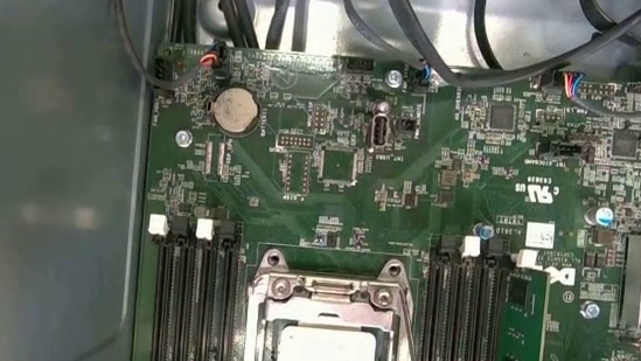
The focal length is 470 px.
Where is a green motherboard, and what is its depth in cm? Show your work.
Location: (332, 166)
Edges: (140, 259), (626, 259)
Apparent size = 626 - 140 = 486 px
Actual size ~ 22.6 cm
Depth = focal length * actual size / apparent size = 470 * 22.6 / 486 = 21.9 cm
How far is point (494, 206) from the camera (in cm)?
21.4
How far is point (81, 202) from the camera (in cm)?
16.5
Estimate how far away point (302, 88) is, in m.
0.214
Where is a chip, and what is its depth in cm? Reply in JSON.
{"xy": [502, 113], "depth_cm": 21.3}
